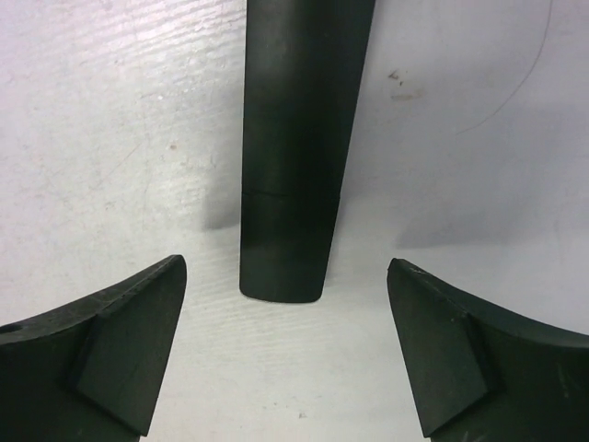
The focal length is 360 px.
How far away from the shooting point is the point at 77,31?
124 mm

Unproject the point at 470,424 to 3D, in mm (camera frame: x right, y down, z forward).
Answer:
(41, 47, 83)

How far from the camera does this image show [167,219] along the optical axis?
16.2cm

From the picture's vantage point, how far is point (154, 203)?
0.518ft

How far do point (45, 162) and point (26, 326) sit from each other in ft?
0.331

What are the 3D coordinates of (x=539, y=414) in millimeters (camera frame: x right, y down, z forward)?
(43, 34, 63)

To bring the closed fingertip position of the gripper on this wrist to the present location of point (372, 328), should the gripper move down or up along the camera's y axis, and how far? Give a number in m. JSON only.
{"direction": "down", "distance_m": 0.037}

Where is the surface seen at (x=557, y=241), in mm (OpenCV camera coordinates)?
(112, 9, 152)

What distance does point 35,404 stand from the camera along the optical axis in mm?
63

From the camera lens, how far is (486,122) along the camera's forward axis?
0.423 feet

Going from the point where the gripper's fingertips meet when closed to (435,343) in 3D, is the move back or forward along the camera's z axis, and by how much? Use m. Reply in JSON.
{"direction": "back", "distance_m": 0.048}

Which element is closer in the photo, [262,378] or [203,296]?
[203,296]

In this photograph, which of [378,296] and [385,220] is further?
[378,296]

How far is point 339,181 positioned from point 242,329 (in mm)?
103

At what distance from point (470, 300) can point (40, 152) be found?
169 mm

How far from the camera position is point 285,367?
0.683 feet

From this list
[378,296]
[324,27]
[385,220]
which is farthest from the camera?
[378,296]

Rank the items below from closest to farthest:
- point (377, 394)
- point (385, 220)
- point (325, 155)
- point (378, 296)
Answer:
point (325, 155) → point (385, 220) → point (378, 296) → point (377, 394)

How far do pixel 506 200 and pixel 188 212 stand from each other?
132 millimetres

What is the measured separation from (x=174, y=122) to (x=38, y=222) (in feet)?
0.291

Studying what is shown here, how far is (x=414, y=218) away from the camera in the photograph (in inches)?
5.97

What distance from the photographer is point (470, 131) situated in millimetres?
131

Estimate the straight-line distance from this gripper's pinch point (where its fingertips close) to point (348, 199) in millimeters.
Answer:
37

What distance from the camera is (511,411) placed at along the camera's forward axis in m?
0.069

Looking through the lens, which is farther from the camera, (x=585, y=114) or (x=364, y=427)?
(x=364, y=427)

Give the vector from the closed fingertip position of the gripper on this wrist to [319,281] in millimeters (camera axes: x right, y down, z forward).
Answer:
(15, 9, 13)

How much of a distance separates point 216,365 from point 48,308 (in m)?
0.099
